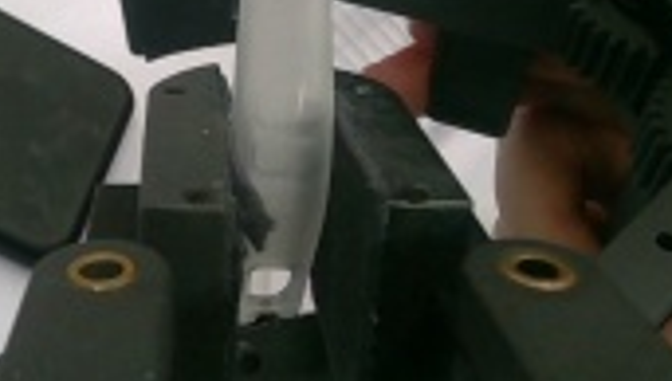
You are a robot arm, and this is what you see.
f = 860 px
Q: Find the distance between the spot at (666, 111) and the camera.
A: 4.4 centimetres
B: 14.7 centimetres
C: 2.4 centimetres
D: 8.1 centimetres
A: B: 14.7 centimetres
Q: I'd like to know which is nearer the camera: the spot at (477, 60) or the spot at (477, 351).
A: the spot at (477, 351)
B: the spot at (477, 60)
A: A: the spot at (477, 351)
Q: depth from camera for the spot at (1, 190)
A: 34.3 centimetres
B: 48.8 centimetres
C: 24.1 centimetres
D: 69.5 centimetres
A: C: 24.1 centimetres
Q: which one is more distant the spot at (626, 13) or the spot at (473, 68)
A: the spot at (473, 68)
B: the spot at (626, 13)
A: A: the spot at (473, 68)
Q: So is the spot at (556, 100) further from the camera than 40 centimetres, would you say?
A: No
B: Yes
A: A: No
